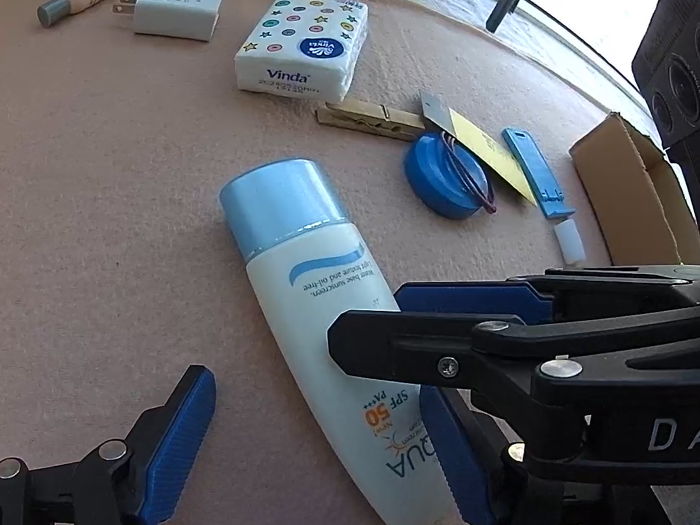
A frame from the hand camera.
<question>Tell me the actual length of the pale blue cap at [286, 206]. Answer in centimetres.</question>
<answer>4.0 centimetres.</answer>
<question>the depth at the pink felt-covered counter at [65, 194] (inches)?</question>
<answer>5.0 inches.</answer>
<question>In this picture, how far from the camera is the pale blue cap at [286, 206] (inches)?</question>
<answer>5.0 inches.</answer>
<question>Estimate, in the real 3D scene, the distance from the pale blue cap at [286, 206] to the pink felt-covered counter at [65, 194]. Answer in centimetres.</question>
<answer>9.0 centimetres.</answer>
